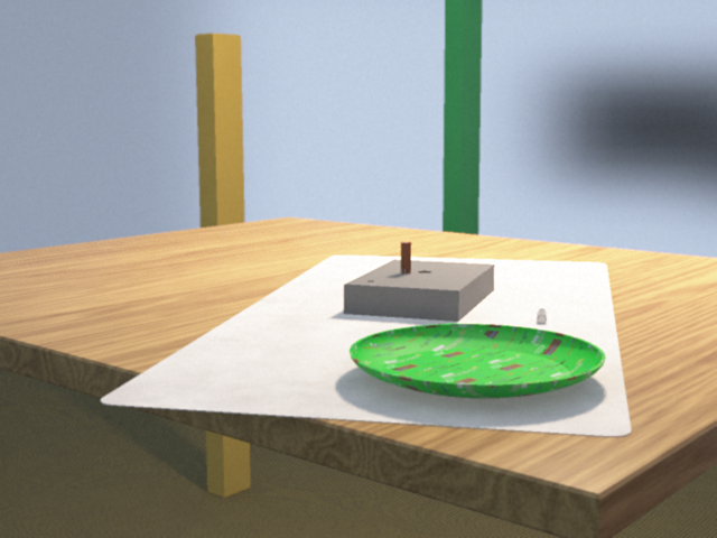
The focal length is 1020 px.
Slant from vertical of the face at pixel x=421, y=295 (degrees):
1
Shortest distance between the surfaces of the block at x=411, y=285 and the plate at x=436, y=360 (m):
0.099
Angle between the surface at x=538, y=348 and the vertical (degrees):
65
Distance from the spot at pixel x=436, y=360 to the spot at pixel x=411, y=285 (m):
0.190
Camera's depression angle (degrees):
9
